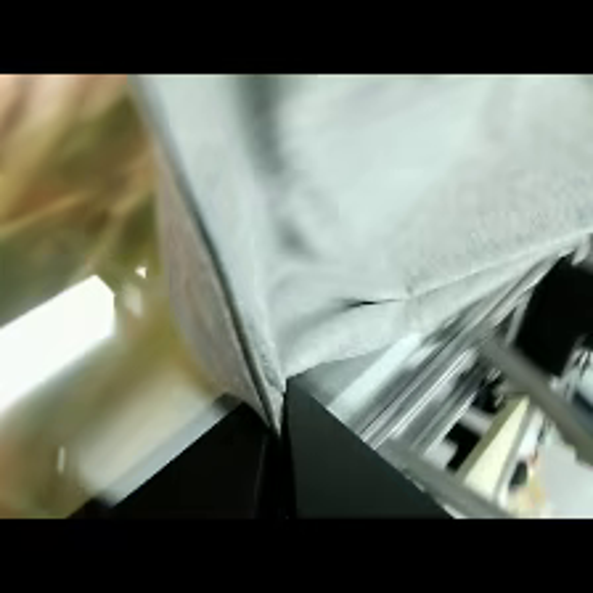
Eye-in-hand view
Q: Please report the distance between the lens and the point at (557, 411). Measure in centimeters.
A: 62.4 centimeters
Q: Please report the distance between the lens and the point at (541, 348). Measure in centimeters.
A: 79.3 centimeters
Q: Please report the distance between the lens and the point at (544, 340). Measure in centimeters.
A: 78.8 centimeters
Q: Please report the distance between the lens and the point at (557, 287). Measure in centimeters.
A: 77.2 centimeters
